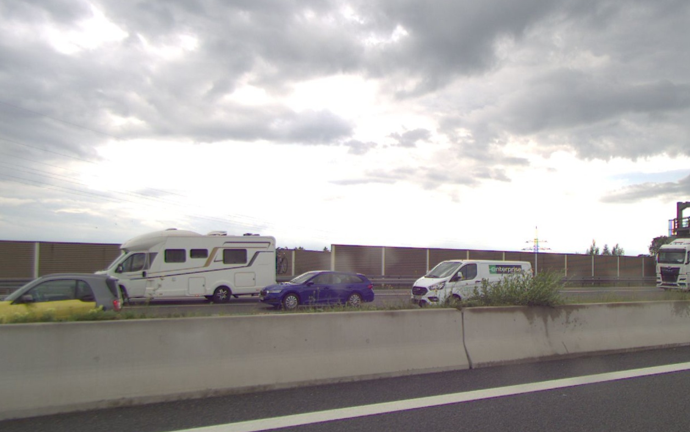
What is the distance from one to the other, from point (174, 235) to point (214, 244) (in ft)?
5.26

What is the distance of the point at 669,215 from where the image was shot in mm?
53115

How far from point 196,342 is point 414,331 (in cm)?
276

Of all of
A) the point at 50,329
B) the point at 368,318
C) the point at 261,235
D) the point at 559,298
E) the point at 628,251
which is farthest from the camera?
the point at 628,251

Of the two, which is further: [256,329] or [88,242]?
[88,242]

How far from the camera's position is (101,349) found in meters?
5.54

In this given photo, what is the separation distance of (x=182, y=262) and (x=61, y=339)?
17.7 metres

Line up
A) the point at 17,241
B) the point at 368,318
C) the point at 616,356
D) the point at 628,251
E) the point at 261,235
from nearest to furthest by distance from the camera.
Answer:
the point at 368,318 < the point at 616,356 < the point at 261,235 < the point at 17,241 < the point at 628,251

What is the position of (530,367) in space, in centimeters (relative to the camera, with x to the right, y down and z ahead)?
(254, 199, 708)

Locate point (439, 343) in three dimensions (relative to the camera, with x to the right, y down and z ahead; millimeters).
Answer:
(1290, 1654, 7175)

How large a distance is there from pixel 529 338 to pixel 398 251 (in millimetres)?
31533

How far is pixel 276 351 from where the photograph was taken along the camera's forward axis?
6242mm

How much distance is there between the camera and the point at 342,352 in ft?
21.5

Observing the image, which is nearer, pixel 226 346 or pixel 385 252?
pixel 226 346

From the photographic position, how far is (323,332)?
6519 mm

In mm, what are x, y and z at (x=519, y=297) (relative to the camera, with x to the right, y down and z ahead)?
(2693, 1204, 8081)

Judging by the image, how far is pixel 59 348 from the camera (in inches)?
212

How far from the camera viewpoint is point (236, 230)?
83.5ft

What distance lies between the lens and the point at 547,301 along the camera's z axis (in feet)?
26.5

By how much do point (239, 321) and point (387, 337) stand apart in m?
1.90

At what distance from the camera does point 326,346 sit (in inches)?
257

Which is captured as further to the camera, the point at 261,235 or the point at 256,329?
the point at 261,235

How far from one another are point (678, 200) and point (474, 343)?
5581cm
